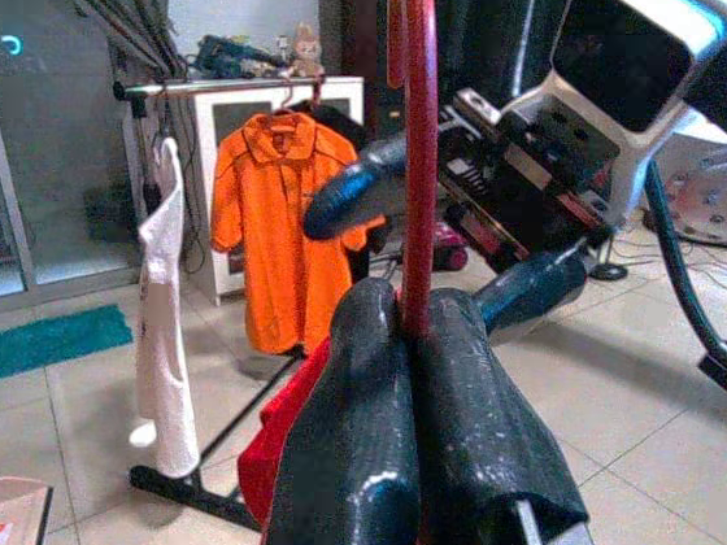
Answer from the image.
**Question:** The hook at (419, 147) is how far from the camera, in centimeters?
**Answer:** 6.9 cm

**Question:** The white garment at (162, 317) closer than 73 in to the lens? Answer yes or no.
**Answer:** Yes

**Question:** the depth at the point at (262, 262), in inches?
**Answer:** 53.1 in

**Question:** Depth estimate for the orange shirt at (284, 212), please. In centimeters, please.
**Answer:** 134.9 cm

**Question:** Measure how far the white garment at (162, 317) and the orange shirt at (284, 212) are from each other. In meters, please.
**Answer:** 0.488 m

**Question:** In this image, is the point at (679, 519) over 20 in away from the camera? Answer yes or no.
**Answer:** Yes

